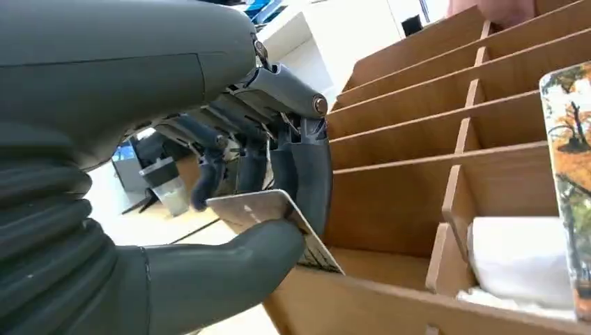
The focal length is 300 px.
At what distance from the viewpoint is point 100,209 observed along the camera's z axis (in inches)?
49.05

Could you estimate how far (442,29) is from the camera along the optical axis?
0.576 ft

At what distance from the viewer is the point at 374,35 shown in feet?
1.482

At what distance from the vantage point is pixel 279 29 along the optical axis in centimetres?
40.8

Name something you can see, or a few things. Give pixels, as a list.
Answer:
- card [262, 205]
- wooden slotted box [418, 139]

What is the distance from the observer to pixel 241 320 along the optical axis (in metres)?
0.226
